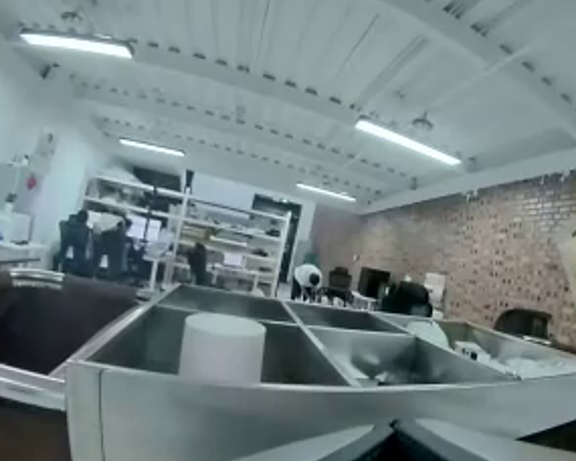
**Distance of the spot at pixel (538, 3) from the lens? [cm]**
108.9cm

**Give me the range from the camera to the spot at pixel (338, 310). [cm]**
63.8cm

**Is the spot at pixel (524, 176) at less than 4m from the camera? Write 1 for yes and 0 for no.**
1

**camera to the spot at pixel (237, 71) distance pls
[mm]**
2846mm

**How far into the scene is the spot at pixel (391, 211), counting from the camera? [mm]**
4367mm

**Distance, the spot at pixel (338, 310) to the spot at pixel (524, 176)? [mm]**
2704mm

